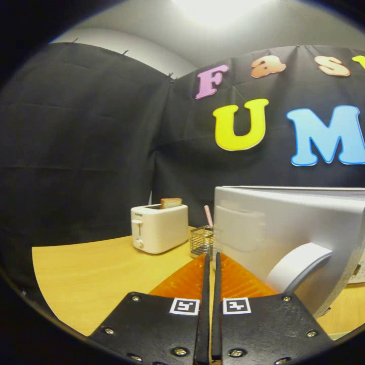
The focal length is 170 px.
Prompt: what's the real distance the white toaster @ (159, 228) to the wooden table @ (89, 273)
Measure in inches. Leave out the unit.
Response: 11

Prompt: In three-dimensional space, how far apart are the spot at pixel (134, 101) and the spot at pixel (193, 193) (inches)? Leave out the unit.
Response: 32

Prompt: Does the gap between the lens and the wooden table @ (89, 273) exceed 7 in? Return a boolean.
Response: True

